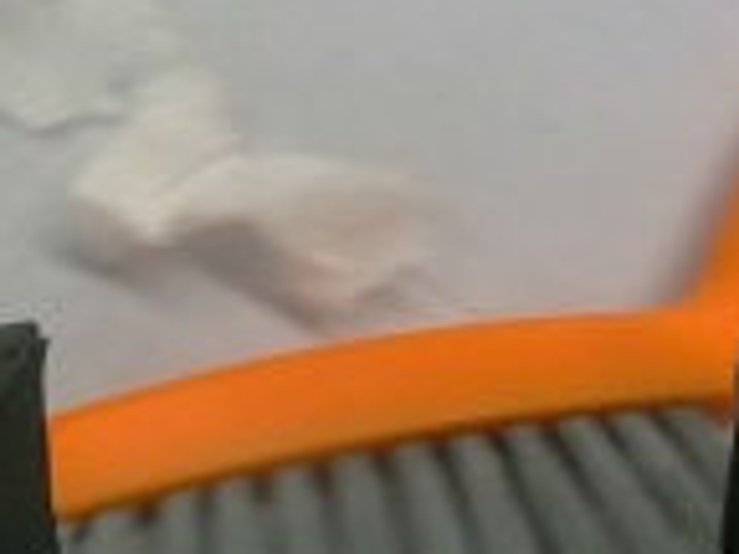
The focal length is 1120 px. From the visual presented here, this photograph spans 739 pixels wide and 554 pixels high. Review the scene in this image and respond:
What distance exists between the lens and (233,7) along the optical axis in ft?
0.681

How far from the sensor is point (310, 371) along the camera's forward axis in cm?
14.3

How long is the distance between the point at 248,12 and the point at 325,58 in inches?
0.68

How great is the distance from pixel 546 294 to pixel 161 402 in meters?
0.073

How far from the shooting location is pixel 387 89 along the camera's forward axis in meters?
0.203

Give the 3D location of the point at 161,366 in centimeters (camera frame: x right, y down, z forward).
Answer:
(-3.2, 1.4, 16.7)

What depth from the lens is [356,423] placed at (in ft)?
0.456

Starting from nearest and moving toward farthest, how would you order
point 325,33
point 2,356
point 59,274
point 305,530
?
point 2,356
point 305,530
point 59,274
point 325,33

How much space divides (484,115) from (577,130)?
0.055 feet

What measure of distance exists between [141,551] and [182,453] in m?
0.013

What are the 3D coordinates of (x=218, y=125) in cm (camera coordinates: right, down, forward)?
(-2.5, -2.5, 18.4)

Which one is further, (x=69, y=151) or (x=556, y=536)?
(x=69, y=151)

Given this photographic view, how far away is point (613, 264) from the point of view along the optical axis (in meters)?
0.190

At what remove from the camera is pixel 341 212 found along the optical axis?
170mm

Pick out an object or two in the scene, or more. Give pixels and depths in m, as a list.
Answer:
- brush (413, 382): 0.144 m

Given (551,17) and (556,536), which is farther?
(551,17)

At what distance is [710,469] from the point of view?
141mm

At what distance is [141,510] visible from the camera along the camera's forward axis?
0.132 meters
